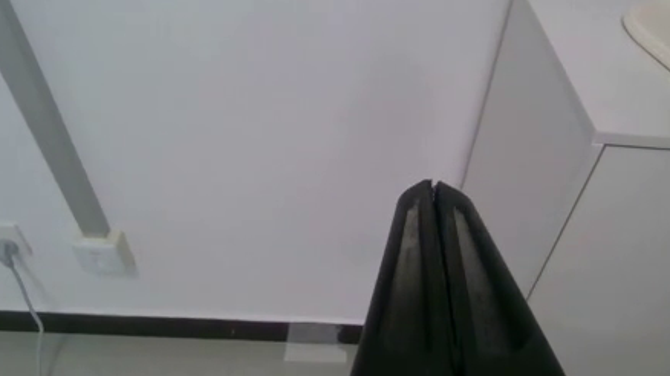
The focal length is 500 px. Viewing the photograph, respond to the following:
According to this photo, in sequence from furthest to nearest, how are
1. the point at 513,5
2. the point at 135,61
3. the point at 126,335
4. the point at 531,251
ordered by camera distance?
the point at 126,335 → the point at 135,61 → the point at 513,5 → the point at 531,251

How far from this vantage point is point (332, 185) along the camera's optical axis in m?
0.714

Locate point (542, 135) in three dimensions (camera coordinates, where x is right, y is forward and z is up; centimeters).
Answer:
(17.0, 39.9, 4.4)

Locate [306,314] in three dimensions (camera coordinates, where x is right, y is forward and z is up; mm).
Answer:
(-52, 942, -237)

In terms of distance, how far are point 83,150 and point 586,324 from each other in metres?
0.642

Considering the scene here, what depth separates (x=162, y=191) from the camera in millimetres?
743

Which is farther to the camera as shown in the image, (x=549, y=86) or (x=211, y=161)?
(x=211, y=161)

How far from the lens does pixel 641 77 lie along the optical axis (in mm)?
351

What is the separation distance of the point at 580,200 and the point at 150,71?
492 millimetres

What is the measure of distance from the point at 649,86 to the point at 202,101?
0.482 meters

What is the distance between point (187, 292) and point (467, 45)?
640 mm

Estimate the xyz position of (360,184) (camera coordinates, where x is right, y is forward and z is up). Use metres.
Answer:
(0.036, 0.708, 0.005)

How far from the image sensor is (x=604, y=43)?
1.287 ft

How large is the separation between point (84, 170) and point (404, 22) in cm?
47.3

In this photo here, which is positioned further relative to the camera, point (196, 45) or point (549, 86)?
point (196, 45)

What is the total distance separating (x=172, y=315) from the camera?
962 millimetres

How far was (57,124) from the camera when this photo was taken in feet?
2.180

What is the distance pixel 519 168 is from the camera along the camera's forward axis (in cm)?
45.3

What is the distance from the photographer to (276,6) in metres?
0.551

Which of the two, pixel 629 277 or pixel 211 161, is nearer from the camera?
pixel 629 277

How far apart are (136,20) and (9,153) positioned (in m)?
0.295

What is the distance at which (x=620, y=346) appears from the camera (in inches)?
18.52

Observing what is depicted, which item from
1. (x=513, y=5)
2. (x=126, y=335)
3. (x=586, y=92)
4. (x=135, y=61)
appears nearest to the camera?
(x=586, y=92)
